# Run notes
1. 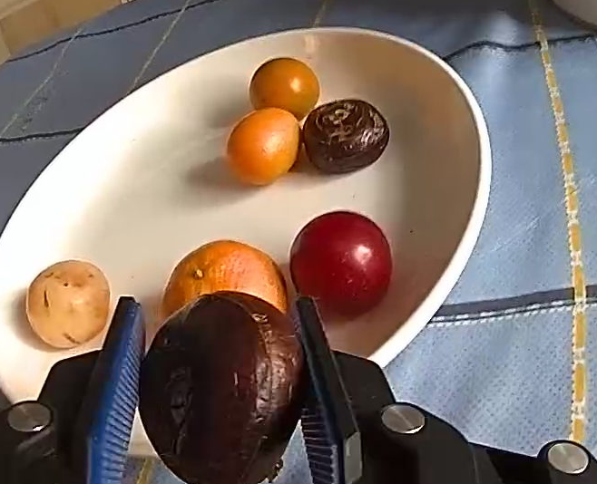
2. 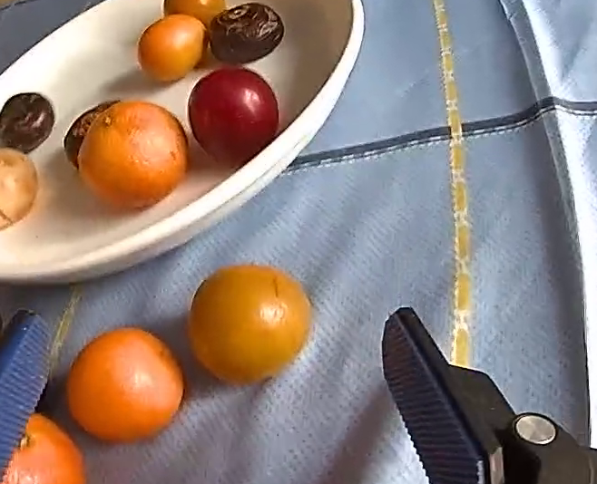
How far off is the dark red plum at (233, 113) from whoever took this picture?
about 215mm
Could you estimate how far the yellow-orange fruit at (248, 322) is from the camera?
about 160mm
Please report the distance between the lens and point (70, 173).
about 278mm
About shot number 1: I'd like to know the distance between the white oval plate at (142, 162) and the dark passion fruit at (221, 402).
about 262mm
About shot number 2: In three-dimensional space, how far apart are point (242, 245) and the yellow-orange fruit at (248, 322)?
about 62mm
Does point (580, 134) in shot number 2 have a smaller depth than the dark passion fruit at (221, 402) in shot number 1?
no
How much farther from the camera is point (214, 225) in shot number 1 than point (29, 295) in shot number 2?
41mm
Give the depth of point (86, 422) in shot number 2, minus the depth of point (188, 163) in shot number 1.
-158mm
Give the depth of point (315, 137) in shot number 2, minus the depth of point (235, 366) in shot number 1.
148mm
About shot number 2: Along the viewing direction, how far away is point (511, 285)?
about 171mm
